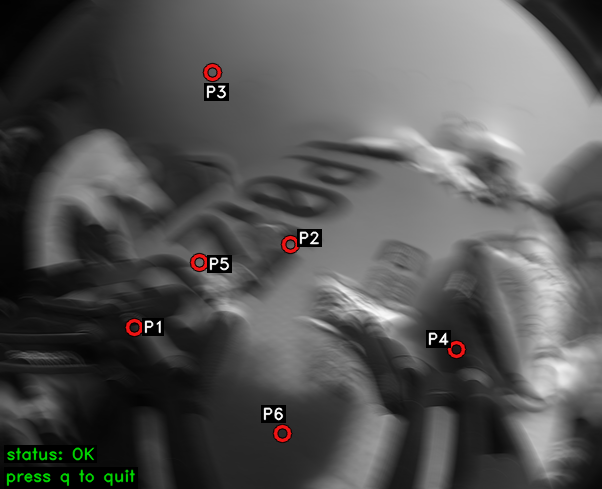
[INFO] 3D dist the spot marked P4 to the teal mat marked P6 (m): 0.16
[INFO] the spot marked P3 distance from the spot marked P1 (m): 0.86
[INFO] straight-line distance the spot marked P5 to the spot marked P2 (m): 0.12
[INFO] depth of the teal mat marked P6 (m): 0.14
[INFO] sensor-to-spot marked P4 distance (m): 0.16
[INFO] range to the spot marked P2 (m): 0.28
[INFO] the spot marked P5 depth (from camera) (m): 0.28
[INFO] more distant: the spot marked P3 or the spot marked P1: spot marked P3
